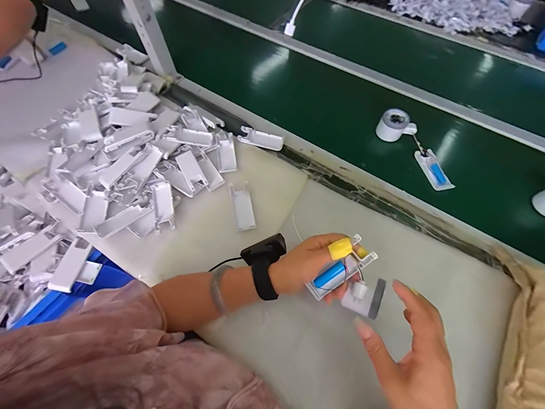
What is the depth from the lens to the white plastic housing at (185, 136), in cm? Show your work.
Edge pixels: (164, 134), (213, 143)
Real size across the line of sight ≈ 11.1 cm
Apparent size = √((213 - 164)² + (143 - 134)²) = 50 px
Focal length ≈ 240 px
Depth = focal length · real size / apparent size = 240 · 11.1 / 50 = 53.3 cm
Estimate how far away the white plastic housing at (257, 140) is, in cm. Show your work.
Edge pixels: (237, 135), (282, 148)
Real size across the line of sight ≈ 10.8 cm
Apparent size = √((282 - 237)² + (148 - 135)²) = 47 px
Depth = focal length · real size / apparent size = 240 · 10.8 / 47 = 55.1 cm
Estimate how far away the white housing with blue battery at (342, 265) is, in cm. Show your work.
Edge pixels: (306, 287), (361, 237)
Real size across the line of sight ≈ 10.3 cm
Apparent size = √((361 - 306)² + (287 - 237)²) = 74 px
Depth = focal length · real size / apparent size = 240 · 10.3 / 74 = 33.4 cm
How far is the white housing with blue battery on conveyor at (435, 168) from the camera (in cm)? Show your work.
Edge pixels: (419, 150), (444, 190)
Real size across the line of sight ≈ 10.5 cm
Apparent size = √((444 - 419)² + (190 - 150)²) = 47 px
Depth = focal length · real size / apparent size = 240 · 10.5 / 47 = 53.6 cm
